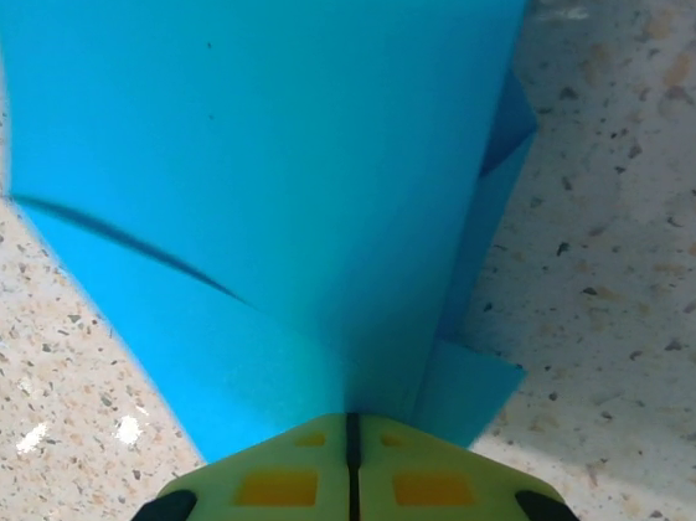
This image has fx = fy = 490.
Tell me which of the point at column 153, row 506 and the point at column 483, row 272 is more distant from the lens.
Answer: The point at column 483, row 272 is further.
Tell me which of the point at column 505, row 485 and the point at column 20, row 91 is more distant from the lens.
Answer: The point at column 20, row 91 is further.
how far between the point at column 20, row 91 and the point at column 153, row 506
Answer: approx 9.7 cm
So how far away from us is the point at column 367, row 160 in this picture?
Answer: About 7.6 cm from the camera.
Any idea how far the point at column 483, row 272 is from the point at column 367, row 160?
Answer: About 3.2 cm.
How far does the camera sit from the point at column 159, row 37?
Answer: 8.3 cm.
